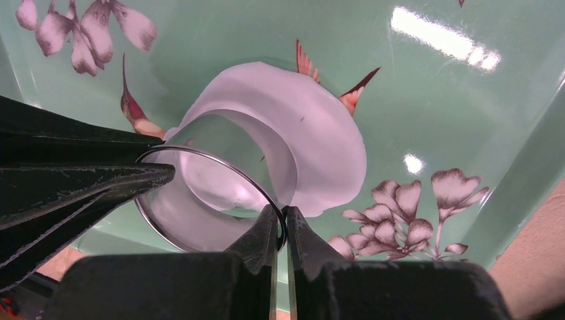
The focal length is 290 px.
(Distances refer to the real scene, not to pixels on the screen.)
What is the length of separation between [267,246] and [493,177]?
0.13m

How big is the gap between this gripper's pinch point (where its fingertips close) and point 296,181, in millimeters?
23

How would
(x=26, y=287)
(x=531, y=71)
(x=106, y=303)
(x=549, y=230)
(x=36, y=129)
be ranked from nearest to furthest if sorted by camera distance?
(x=106, y=303) < (x=36, y=129) < (x=531, y=71) < (x=549, y=230) < (x=26, y=287)

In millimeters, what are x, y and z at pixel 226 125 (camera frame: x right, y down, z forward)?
(-31, -19, 144)

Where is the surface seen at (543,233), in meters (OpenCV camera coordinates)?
(0.146, 0.040, 0.163)

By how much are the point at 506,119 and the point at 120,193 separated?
0.18 meters

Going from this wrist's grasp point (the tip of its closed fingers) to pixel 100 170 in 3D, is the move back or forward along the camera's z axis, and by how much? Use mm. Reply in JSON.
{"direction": "back", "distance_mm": 42}

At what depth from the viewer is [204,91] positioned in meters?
0.16

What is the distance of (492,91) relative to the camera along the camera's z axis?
131 millimetres

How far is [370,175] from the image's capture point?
165 mm

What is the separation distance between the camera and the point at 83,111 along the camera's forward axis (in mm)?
182

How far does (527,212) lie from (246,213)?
0.15 m

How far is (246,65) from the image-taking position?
146 mm

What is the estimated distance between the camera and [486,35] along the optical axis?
12.1 cm

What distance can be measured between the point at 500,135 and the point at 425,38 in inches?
2.43

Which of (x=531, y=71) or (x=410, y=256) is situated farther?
(x=410, y=256)

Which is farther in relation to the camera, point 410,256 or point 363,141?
point 410,256

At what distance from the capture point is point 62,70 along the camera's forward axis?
0.560 ft

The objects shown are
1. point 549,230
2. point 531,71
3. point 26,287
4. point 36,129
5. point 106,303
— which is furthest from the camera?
point 26,287

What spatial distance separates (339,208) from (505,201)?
3.48 inches

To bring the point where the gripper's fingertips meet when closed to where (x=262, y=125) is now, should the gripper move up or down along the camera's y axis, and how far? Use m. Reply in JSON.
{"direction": "up", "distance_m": 0.046}

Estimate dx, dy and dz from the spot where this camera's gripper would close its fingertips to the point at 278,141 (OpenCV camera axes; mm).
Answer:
(-3, -38, 2)

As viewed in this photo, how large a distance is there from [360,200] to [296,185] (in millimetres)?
42

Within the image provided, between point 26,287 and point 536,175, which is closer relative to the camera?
point 536,175

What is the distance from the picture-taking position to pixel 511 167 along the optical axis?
0.15 m

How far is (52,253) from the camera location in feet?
0.39

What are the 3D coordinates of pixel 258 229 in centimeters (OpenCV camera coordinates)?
(-1.1, 2.4, 10.6)
